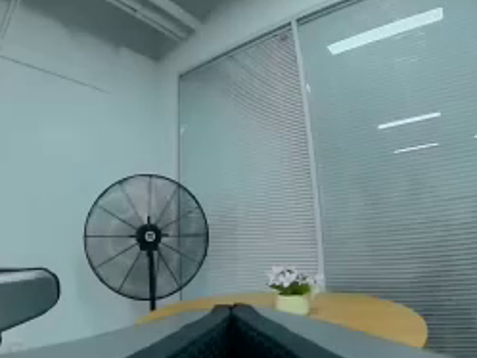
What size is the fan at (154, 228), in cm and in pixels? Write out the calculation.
Actual span ≈ 75.8 cm
Edges: (103, 280), (190, 193)
Span in the image = sqrt((190 - 103)^2 + (280 - 193)^2) = 123 px
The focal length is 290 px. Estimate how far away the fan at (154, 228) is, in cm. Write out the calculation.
Depth = focal length * actual span / span in the image = 290 * 75.8 / 123 = 178.7 cm
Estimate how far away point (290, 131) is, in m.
1.71
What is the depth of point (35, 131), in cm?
164.3
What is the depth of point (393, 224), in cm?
127.2
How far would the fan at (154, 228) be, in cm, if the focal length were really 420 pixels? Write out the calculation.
Depth = focal length * actual span / span in the image = 420 * 75.8 / 123 = 258.8 cm
